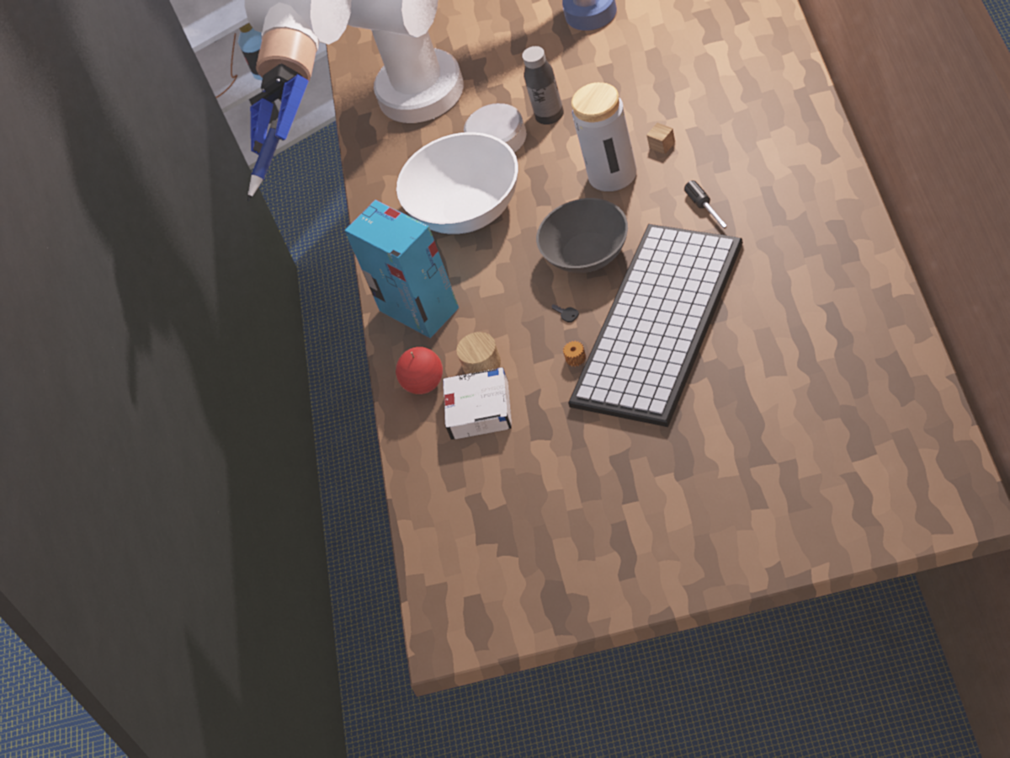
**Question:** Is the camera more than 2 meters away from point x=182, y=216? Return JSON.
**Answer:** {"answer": true}

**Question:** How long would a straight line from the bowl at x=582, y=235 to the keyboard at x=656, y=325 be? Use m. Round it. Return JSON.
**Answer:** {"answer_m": 0.2}

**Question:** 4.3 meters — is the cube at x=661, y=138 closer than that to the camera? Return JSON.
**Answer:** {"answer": true}

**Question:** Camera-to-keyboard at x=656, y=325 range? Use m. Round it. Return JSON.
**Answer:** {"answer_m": 2.1}

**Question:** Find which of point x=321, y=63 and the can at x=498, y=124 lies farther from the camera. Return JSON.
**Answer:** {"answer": "point x=321, y=63"}

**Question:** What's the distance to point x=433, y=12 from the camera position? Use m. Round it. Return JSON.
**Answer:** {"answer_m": 2.4}

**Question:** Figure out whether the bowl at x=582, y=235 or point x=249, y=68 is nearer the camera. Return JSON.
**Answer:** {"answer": "bowl at x=582, y=235"}

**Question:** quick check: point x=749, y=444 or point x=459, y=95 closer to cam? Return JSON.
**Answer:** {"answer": "point x=749, y=444"}

